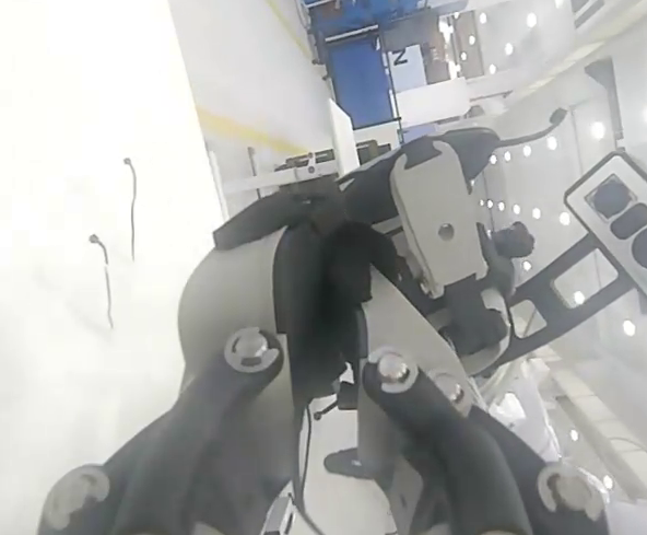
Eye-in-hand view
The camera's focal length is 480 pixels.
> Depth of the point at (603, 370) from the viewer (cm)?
about 580.1 centimetres
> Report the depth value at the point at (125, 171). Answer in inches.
about 17.7 inches
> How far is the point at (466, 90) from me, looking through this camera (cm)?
about 621.3 centimetres
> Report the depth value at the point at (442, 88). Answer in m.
about 6.136 metres
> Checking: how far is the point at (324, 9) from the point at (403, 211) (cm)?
about 655.6 centimetres
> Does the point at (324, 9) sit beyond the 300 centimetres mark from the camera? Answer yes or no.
yes
